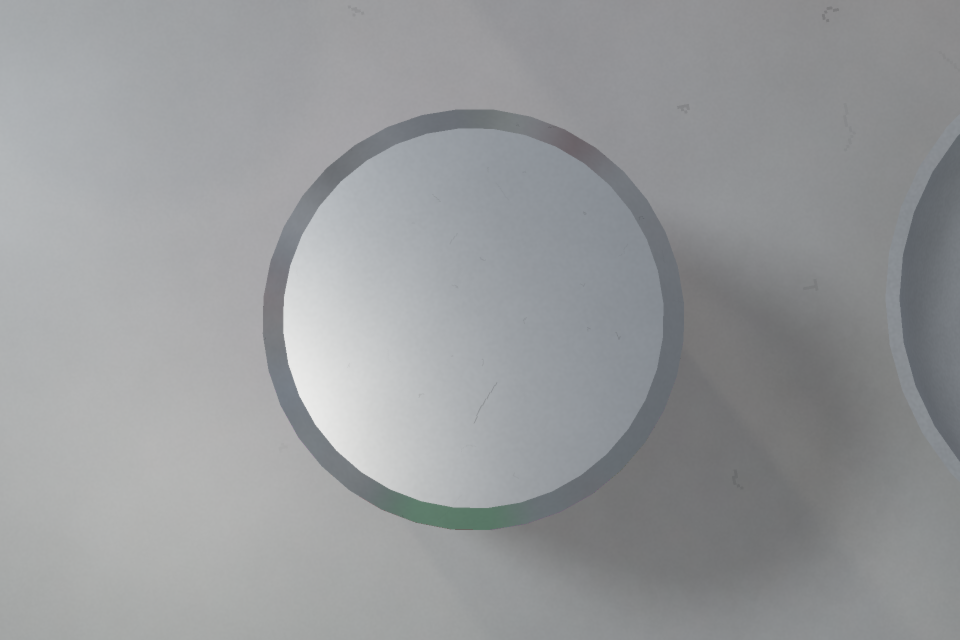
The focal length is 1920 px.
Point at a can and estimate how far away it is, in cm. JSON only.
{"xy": [473, 319], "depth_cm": 33.2}
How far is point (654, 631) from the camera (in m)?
0.44
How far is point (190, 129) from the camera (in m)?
0.44
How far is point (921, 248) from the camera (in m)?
0.42
